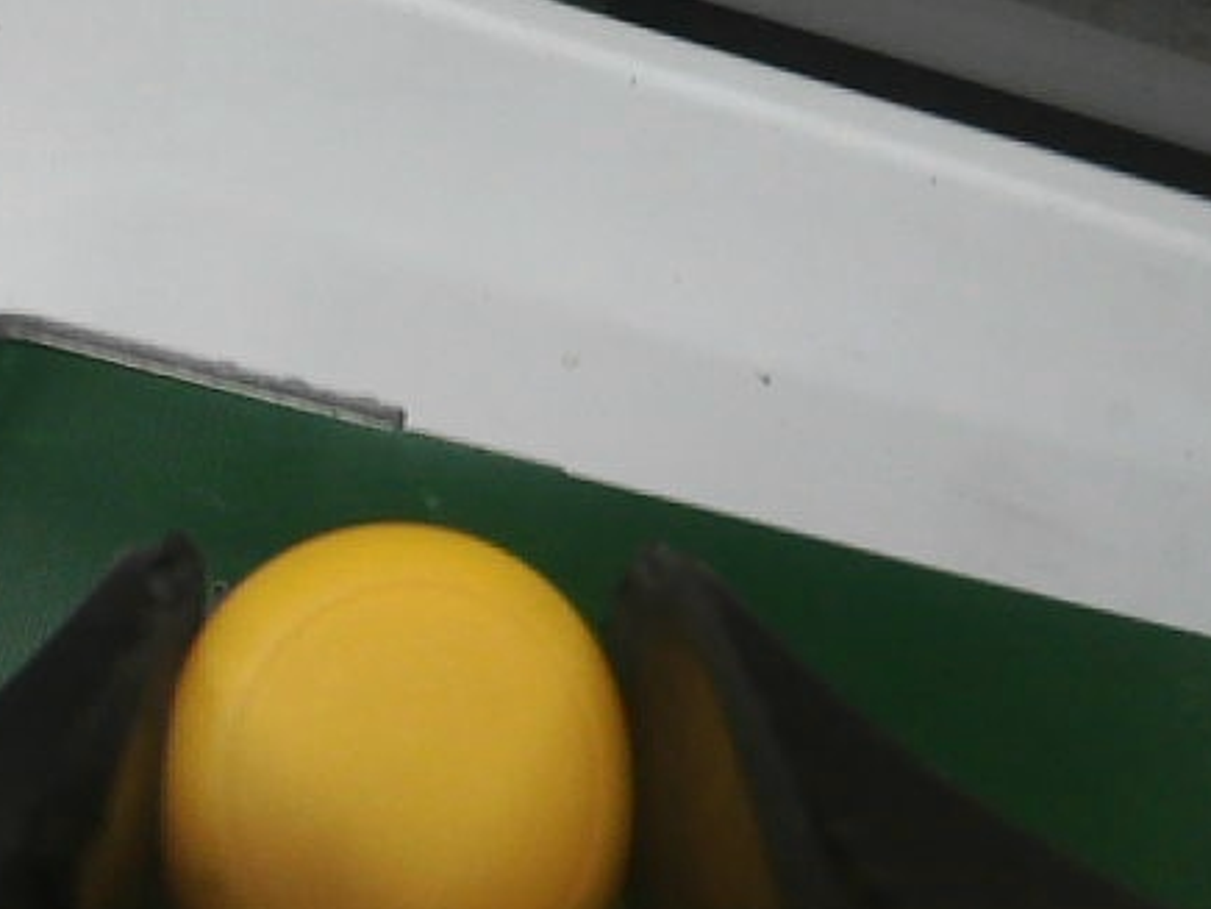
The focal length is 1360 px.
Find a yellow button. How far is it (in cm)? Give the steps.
Position in the image: (398, 782)
Opposite edges: (165, 790), (629, 790)
Size in the image = 629 - 165 = 464 px
Actual size ≈ 3.6 cm
Depth = focal length × actual size / size in the image = 1360 × 3.6 / 464 = 10.6 cm
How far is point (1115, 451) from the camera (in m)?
0.38
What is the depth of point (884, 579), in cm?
26.5
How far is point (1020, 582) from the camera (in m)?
0.35
